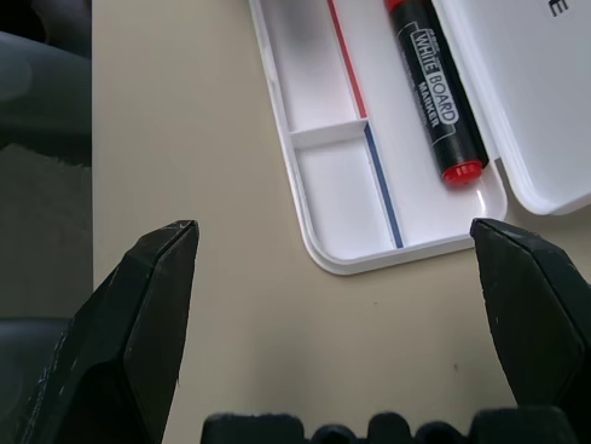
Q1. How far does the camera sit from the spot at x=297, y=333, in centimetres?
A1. 20cm

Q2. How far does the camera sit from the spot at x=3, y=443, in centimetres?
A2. 31cm

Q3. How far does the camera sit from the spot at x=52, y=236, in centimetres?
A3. 96cm

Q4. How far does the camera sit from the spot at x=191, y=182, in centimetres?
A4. 21cm

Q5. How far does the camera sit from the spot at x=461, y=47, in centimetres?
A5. 22cm

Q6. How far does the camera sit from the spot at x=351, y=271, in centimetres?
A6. 20cm

